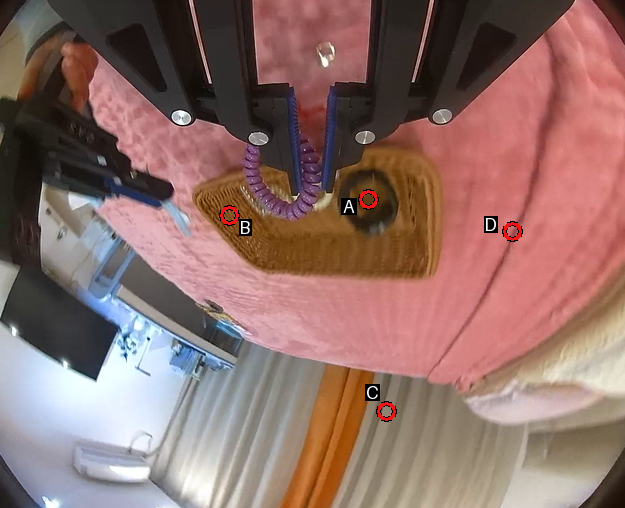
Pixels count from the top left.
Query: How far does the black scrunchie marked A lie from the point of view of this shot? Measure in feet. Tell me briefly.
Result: The depth is 0.9 ft.
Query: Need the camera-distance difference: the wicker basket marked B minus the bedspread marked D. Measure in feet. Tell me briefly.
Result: by 0.3 ft
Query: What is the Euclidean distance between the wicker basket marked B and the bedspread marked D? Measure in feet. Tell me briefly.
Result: 1.3 ft or so.
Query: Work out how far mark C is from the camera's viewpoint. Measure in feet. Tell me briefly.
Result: The camera is 5.0 ft from mark C.
